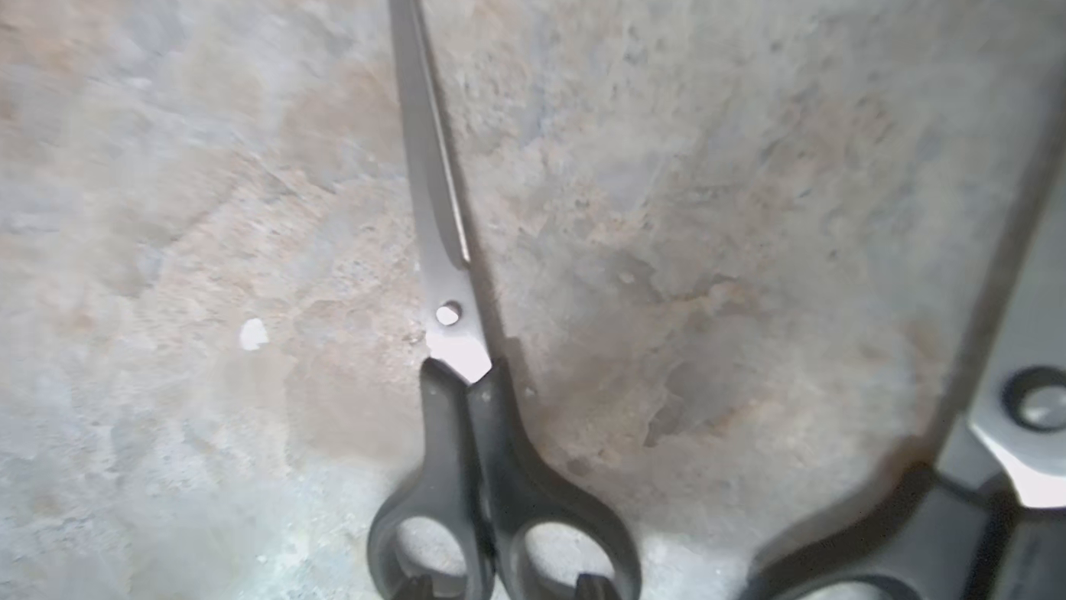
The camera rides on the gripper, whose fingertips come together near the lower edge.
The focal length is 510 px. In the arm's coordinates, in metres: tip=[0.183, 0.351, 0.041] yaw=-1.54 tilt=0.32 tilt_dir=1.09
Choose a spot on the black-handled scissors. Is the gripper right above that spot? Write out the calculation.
Black-handled scissors: pixel (486, 486)
Spot straight below the gripper: (533, 520)
Gap right in the image ≈ -0.012 m
Gap up in the image ≈ 0.005 m
Image right, in the arm's axes = (cos(yaw), sin(yaw)) = (cos(-1.54), sin(-1.54)) = (0.031, -1.000)
Image up, in the arm's axes = (-sin(yaw), cos(yaw)) = (1.000, 0.031)
Move = gap right × image right + gap up × image up = -0.012 × (0.031, -1.000) + 0.005 × (1.000, 0.031) = (0.005, 0.012) m
Target = tip + move = (0.183, 0.351) + (0.005, 0.012) = (0.188, 0.363) m
Distance to move = √(0.005² + 0.012²) = 0.013 m
Lined up (within 0.02 m)? 0.013 < 0.02, so yes
